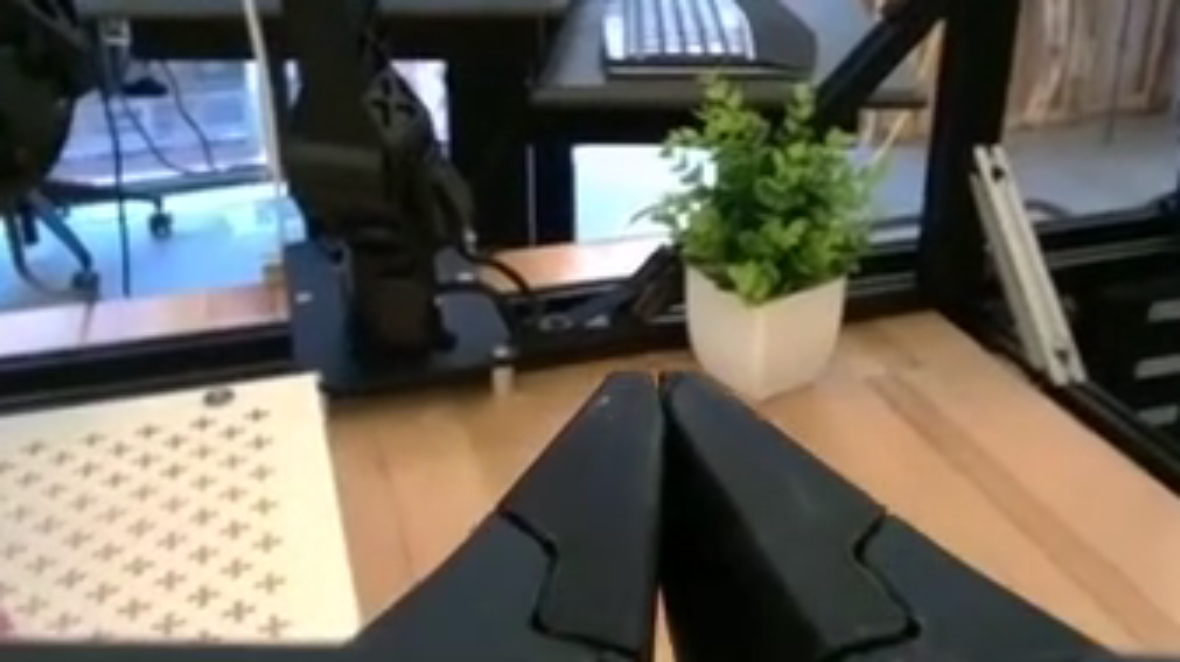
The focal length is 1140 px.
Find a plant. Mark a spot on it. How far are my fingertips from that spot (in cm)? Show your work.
Where the fingertips would meet: at (647, 420), depth ~ 11.0 cm
Plant: at (768, 211), depth ~ 61.7 cm
Ahead = object depth - fingertip depth = 61.7 - 11.0 = 50.7 cm
Right of the fingertips ~ 11.2 cm
Down from the fingertips ~ -2.4 cm
Distance = sqrt(ahead**2 + right**2 + down**2) = sqrt(50.7**2 + 11.2**2 + (-2.4)**2) = 52.0 cm
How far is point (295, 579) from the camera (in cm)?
28.2
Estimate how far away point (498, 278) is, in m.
0.80
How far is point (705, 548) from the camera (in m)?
0.08
